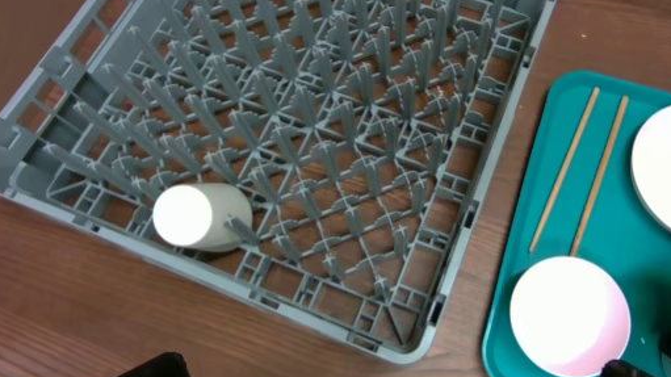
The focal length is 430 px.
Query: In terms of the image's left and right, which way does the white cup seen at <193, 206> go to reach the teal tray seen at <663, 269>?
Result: right
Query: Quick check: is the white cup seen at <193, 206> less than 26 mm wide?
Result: no
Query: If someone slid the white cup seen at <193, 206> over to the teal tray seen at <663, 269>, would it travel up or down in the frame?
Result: down
